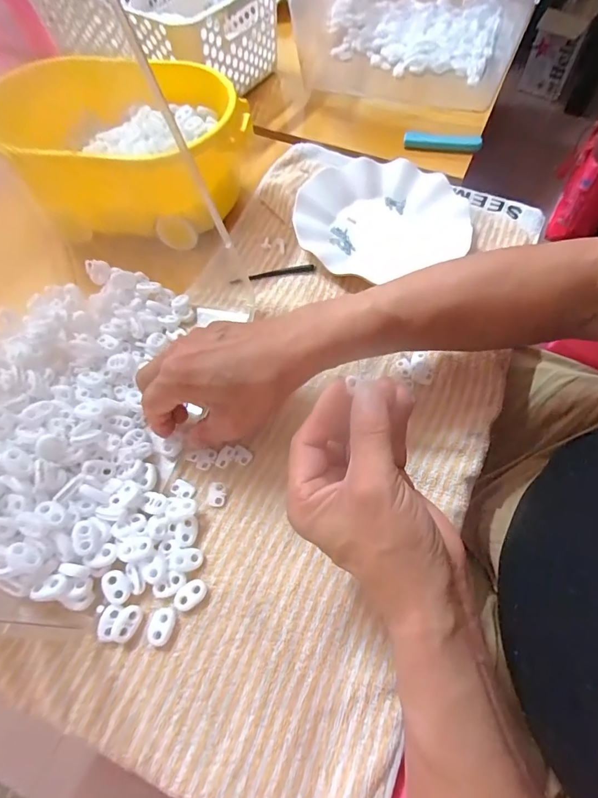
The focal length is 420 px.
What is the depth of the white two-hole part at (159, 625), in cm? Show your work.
Edge pixels: (168, 606), (154, 647)
Physical size ≈ 2.9 cm
Size in the image = √((168 - 154)² + (647 - 606)²) = 43 px
Depth = focal length · physical size / size in the image = 420 · 2.9 / 43 = 28.3 cm
